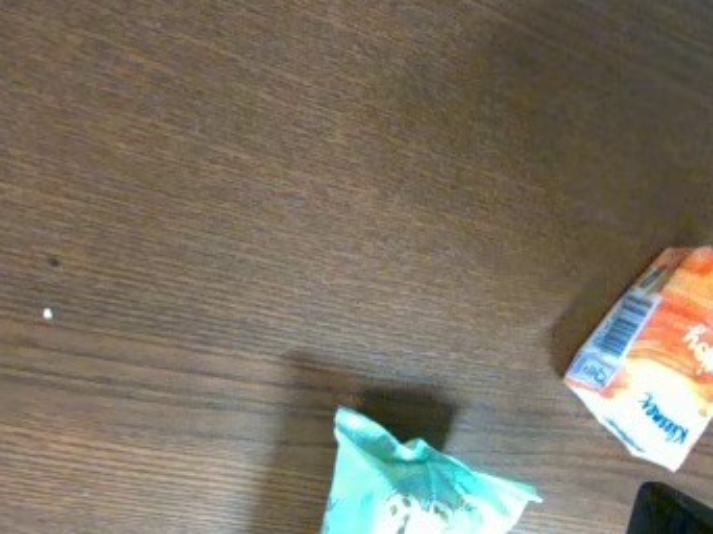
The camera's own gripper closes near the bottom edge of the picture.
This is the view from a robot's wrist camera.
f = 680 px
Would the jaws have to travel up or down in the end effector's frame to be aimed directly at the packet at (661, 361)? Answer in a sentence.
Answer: The gripper should go down.
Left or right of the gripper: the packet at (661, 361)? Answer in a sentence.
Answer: For the packet at (661, 361), it's right.
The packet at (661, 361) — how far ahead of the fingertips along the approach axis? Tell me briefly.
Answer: About 14.7 cm along the axis.
